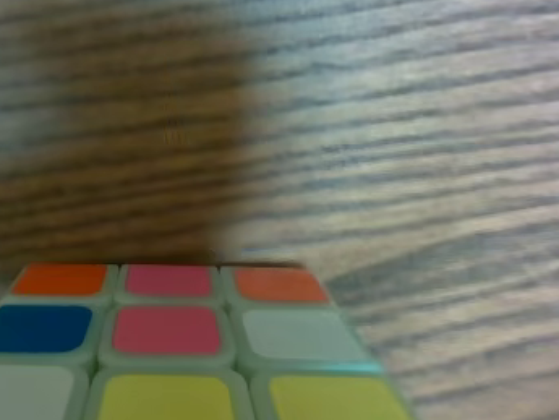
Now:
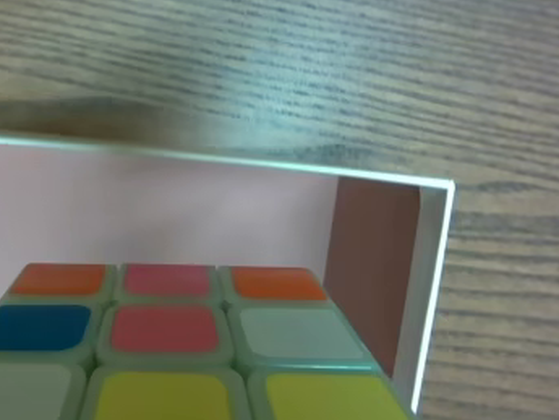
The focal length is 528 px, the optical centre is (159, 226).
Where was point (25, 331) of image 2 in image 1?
on the gripper
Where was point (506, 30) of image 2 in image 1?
out of view
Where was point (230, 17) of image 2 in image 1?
out of view
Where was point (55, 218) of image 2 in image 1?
out of view
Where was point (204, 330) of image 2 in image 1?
on the gripper
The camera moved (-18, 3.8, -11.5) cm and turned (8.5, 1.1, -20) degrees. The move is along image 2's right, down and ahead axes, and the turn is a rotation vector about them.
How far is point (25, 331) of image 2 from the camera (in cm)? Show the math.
Match in image 1: it moves with the camera, so can't triangulate
Depth by eye ≈ 7.7 cm
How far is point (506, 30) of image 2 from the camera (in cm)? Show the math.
Match in image 1: out of view, so can't triangulate
Depth by eye ≈ 20.9 cm
